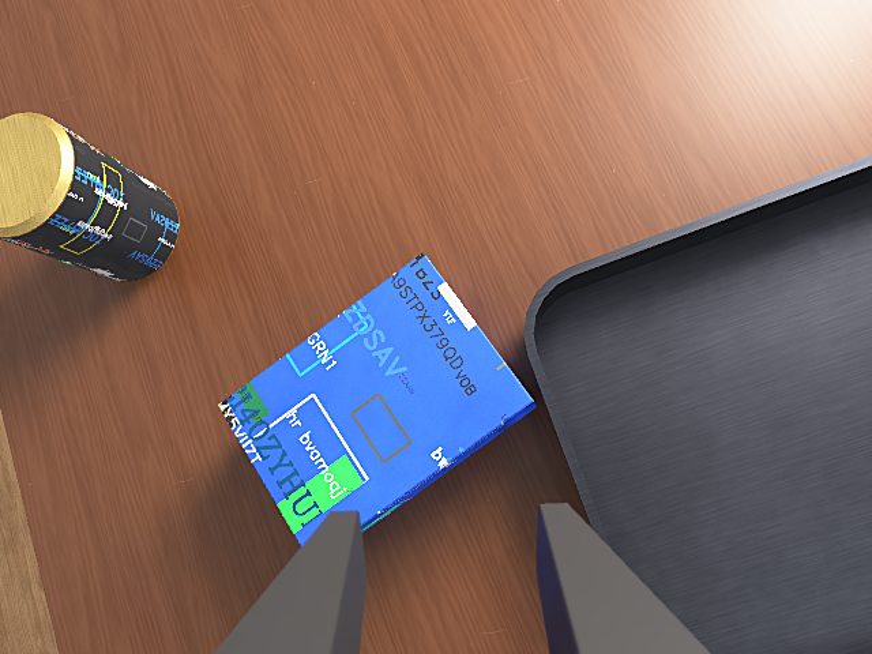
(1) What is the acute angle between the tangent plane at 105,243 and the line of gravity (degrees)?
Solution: 0
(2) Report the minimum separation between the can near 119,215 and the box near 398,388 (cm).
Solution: 12.9
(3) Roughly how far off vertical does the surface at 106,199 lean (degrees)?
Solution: 0
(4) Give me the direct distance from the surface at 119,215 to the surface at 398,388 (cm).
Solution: 20.7
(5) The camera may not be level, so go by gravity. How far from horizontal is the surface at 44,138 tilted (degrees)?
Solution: 0
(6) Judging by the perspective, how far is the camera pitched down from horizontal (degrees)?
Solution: 76
